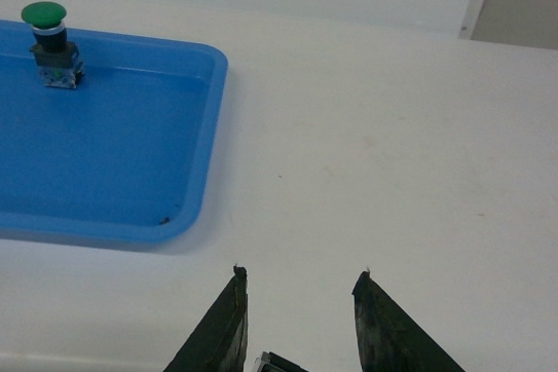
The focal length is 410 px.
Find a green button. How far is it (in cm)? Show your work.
Pixel: (42, 14)
Edges: (21, 14), (65, 14)
Apparent span = 65 − 21 = 44 px
Real span ≈ 3.7 cm
Depth = focal length × real span / apparent span = 410 × 3.7 / 44 = 34.5 cm
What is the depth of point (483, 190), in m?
0.388
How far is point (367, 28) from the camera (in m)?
0.585
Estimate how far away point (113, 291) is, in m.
0.281
